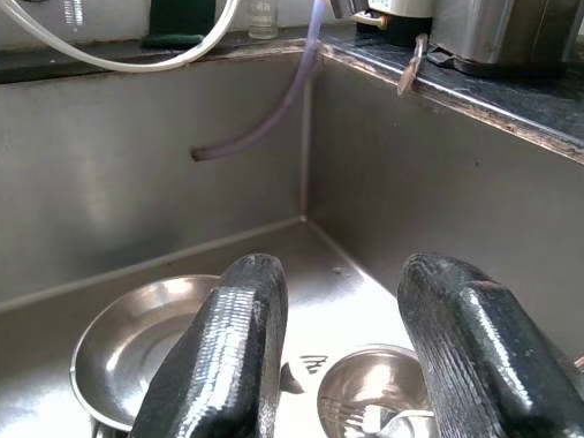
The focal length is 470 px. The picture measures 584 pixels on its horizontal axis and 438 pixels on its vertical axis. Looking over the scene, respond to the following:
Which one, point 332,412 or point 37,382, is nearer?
point 332,412

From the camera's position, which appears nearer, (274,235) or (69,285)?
(69,285)

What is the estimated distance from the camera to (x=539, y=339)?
0.062 m

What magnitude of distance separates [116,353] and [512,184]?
14.62 inches

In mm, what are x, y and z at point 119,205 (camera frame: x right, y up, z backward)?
(-181, 13, -494)

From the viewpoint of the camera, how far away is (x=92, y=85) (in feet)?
1.400

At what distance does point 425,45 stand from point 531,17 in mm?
103

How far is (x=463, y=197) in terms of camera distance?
1.232 feet

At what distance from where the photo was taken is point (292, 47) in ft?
1.671

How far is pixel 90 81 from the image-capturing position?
42.4 centimetres

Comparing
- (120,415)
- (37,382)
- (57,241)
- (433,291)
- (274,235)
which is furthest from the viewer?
(274,235)

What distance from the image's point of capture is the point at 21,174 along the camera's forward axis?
1.420 feet

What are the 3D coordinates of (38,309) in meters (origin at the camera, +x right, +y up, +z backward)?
(-0.261, -0.094, -0.482)

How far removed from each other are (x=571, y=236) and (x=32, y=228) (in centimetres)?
46.9

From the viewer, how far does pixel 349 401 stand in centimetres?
38.5

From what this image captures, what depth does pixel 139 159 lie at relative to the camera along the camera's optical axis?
48.2 centimetres

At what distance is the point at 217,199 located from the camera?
0.551m

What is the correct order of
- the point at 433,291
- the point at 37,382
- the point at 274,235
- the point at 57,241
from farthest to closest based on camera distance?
the point at 274,235 > the point at 57,241 > the point at 37,382 > the point at 433,291

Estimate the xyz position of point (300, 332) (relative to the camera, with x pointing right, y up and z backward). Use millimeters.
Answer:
(9, -116, -465)

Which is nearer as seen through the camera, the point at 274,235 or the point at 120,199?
the point at 120,199

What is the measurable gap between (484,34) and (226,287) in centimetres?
40.1

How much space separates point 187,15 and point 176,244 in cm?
25.0

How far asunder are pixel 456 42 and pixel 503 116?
11.9 centimetres
